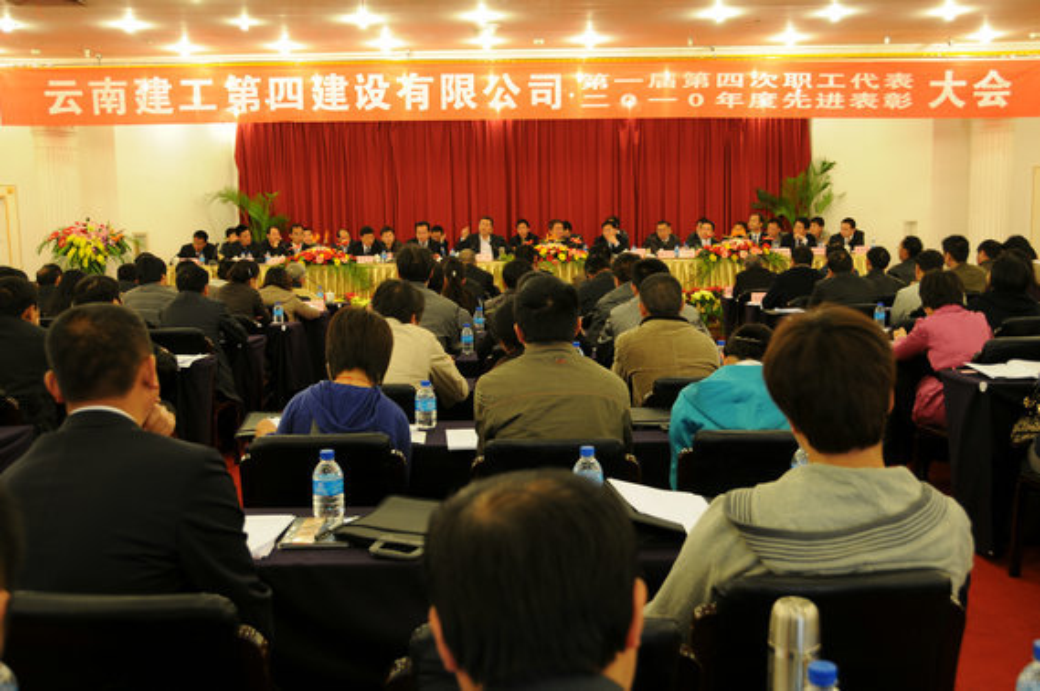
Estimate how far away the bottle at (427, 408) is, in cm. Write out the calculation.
Endpoints: (426, 380), (426, 429)
Physical size ~ 16.7 cm
Apparent size = 429 - 380 = 49 px
Focal length ~ 1130 px
Distance = focal length * physical size / apparent size = 1130 * 16.7 / 49 = 385.1 cm
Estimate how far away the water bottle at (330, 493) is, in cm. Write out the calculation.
Endpoints: (328, 448), (330, 527)
Physical size ~ 17.6 cm
Apparent size = sqrt((330 - 328)**2 + (527 - 448)**2) = 79 px
Distance = focal length * physical size / apparent size = 1130 * 17.6 / 79 = 251.7 cm
